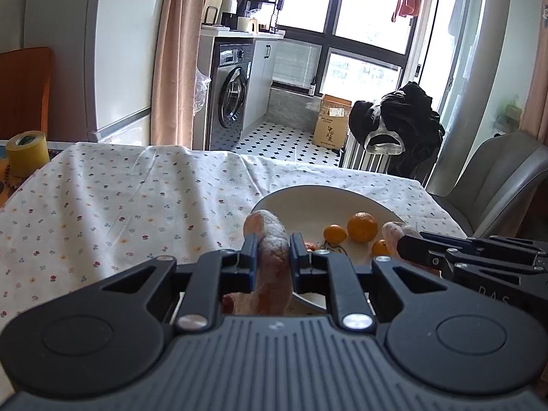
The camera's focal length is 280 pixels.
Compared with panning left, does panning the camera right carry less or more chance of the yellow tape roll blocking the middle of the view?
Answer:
Less.
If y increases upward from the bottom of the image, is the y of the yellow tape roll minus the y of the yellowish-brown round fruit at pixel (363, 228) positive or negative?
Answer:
Positive.
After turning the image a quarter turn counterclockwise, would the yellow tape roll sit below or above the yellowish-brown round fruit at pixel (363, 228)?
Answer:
Below.
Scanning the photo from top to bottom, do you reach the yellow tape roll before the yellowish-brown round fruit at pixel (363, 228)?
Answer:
Yes.
